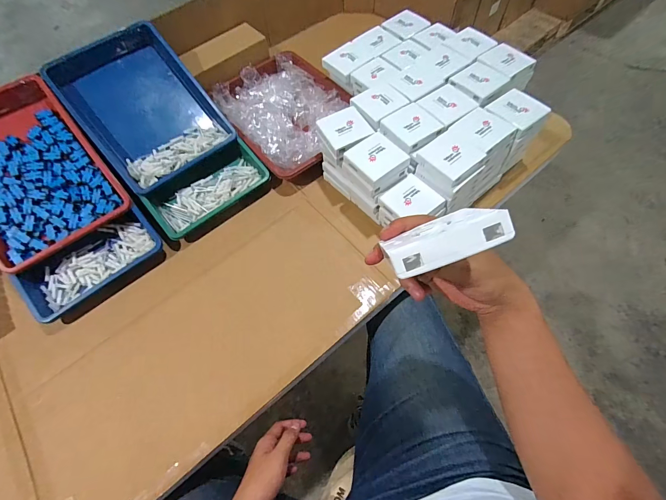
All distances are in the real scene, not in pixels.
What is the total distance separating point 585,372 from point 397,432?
113.4 centimetres

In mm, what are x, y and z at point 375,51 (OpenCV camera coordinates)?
(96, -449, 741)

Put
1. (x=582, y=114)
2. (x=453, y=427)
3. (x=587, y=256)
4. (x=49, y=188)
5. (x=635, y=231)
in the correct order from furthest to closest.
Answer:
(x=582, y=114)
(x=587, y=256)
(x=635, y=231)
(x=49, y=188)
(x=453, y=427)

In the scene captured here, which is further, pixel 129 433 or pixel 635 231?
pixel 635 231

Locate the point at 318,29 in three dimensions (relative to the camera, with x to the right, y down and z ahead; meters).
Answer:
(-0.041, -0.647, 0.960)

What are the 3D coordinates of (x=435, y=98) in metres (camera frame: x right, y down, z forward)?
(0.198, -0.292, 0.630)

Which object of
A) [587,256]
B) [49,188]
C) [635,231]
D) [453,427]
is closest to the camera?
[453,427]

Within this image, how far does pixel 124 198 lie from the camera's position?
0.640 metres

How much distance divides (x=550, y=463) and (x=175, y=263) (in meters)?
0.644

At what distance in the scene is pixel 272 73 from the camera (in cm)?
83.9

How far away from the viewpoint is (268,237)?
66.3 cm

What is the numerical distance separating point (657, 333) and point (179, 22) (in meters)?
1.860

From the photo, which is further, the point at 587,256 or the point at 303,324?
the point at 587,256

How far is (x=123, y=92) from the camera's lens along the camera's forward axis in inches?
27.34

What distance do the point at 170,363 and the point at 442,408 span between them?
44.2 centimetres

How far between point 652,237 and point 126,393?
6.021 ft

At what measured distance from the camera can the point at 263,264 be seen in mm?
636

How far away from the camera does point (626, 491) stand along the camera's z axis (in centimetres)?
29.7

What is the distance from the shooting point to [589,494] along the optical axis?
30.5 centimetres

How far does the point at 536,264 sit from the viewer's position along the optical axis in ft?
4.648

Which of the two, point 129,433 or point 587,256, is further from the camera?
point 587,256

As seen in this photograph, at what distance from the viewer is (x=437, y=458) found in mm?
421

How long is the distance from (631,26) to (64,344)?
9.924 feet
